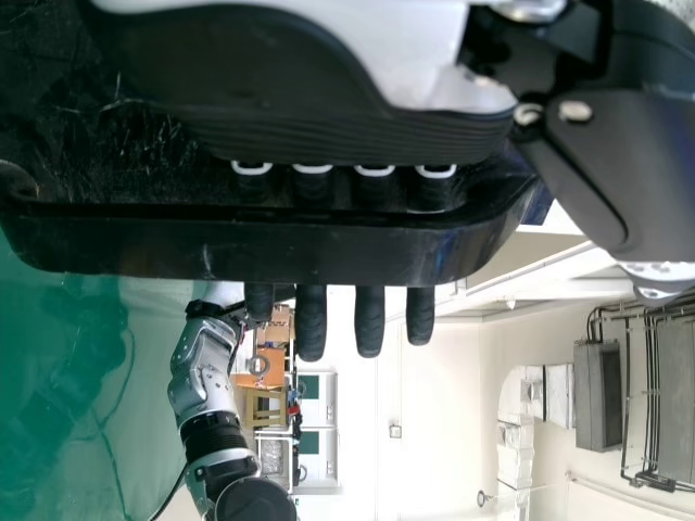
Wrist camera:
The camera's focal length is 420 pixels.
camera proximity the spot at pixel (234, 329) vs the spot at pixel (207, 442) ... spot at pixel (207, 442)
which farther the spot at pixel (247, 482) vs the spot at pixel (189, 384) ... spot at pixel (189, 384)
d(the spot at pixel (196, 435), the spot at pixel (211, 364)) (centimeters) ... 8
dist the spot at pixel (207, 442) to the spot at pixel (234, 329) (centimeters) ... 15
spatial distance the spot at pixel (247, 482) to the spot at pixel (189, 384) (centimeters) ... 12
distance camera to the spot at pixel (211, 364) (centimeters) ... 41
